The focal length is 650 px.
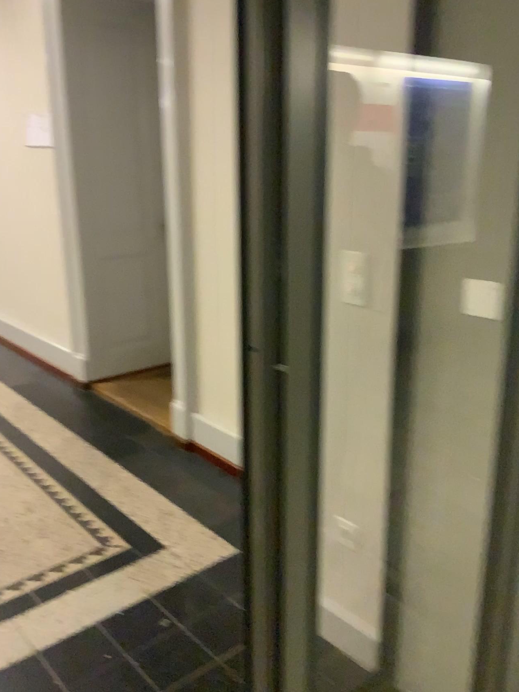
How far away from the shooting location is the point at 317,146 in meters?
1.07

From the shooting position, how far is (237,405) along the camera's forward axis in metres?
3.02

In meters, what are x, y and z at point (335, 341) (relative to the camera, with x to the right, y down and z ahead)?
(0.14, -0.01, 1.18)

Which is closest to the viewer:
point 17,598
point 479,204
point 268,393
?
point 479,204

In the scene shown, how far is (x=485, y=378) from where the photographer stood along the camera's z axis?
120cm

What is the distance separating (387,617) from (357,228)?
791 millimetres

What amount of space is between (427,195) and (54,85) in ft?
10.9

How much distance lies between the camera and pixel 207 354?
128 inches

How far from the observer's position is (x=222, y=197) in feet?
9.58

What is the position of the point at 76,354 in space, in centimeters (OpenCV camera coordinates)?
(-120, 5, 427)

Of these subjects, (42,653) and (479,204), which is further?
(42,653)

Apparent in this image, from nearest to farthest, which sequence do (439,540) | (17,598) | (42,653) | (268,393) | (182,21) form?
(439,540), (268,393), (42,653), (17,598), (182,21)

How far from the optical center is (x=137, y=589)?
2.33 m

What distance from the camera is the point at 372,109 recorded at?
1.05 metres

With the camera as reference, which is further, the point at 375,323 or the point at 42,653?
the point at 42,653

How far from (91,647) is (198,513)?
0.84 m

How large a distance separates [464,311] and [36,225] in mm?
4172

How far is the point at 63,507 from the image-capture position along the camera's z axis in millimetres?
2877

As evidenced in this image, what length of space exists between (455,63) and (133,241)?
336 centimetres

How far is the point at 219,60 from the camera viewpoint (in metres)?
2.76

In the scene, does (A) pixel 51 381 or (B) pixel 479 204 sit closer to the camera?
(B) pixel 479 204

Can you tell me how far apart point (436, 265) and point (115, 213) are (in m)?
3.28

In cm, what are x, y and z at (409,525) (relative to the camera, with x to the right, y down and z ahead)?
(28, 34, 124)
